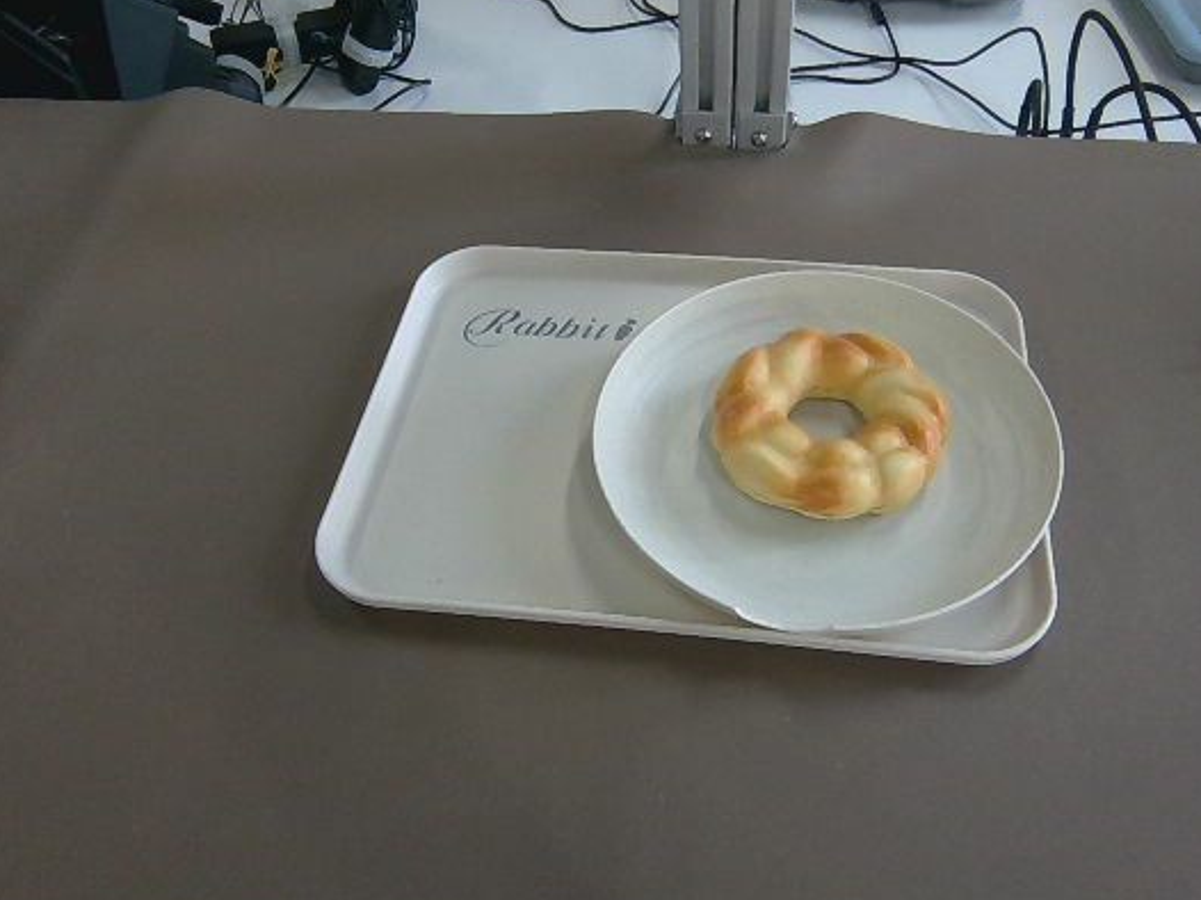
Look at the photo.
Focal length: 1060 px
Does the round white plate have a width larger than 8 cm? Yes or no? Yes
